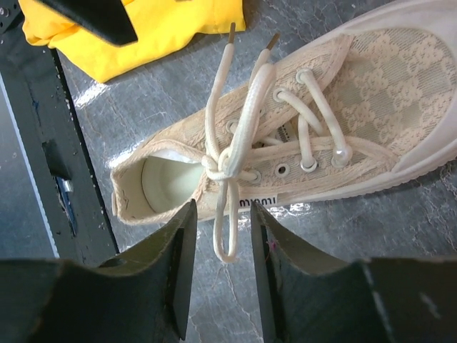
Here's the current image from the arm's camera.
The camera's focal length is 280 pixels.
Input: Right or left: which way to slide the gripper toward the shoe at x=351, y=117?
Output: right
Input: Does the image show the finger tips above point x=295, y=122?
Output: no
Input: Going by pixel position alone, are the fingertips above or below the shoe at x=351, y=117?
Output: below
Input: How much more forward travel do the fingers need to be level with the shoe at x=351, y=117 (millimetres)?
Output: about 46 millimetres
